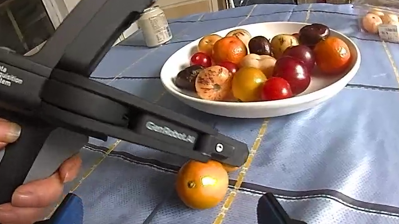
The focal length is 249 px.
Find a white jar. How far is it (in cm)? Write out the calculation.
Location: (155, 25)
Edge pixels: (141, 32), (167, 20)
Span in pixels = sqrt((167 - 141)^2 + (32 - 20)^2) = 29 px
Actual span: about 6.3 cm
Depth = focal length * actual span / span in pixels = 249 * 6.3 / 29 = 54.1 cm
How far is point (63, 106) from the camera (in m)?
0.094
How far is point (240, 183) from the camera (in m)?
0.188
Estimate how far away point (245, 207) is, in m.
0.170
